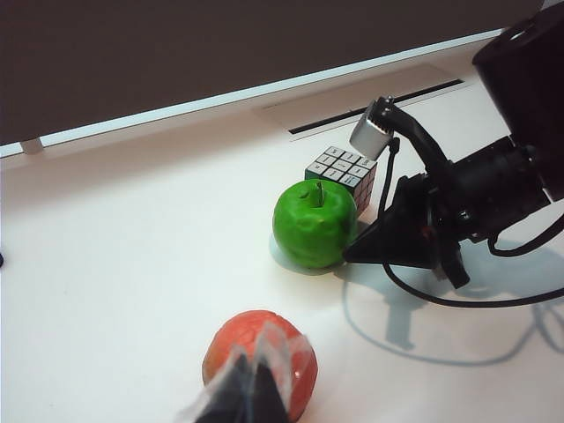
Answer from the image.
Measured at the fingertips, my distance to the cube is 337 millimetres.
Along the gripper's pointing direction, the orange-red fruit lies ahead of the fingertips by 120 millimetres.
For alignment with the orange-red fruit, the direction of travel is left.
